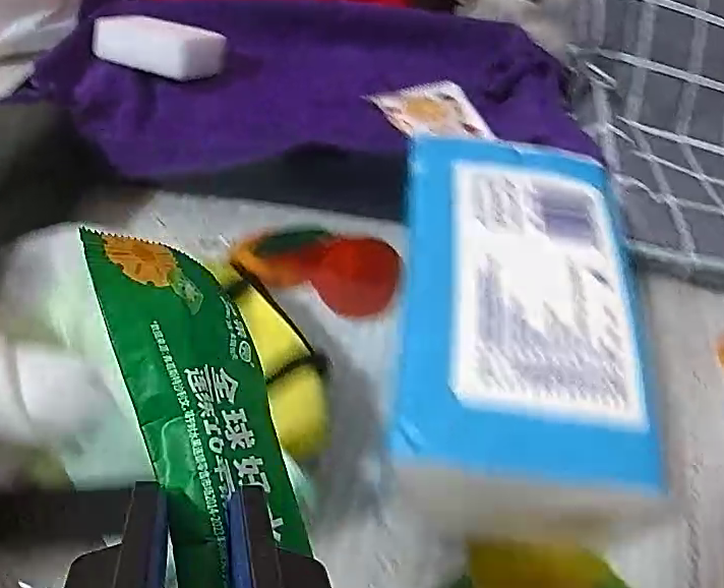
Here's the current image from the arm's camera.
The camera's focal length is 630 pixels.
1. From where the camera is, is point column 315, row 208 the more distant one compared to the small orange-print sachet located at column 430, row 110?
no
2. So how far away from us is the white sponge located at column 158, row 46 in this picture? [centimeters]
approximately 38.5 cm
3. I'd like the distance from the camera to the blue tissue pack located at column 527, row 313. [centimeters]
approximately 20.4 cm
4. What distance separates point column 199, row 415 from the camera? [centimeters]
approximately 12.5 cm
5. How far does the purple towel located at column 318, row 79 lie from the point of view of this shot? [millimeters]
approximately 414 mm
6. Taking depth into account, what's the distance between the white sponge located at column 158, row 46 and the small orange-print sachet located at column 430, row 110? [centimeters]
approximately 18.5 cm
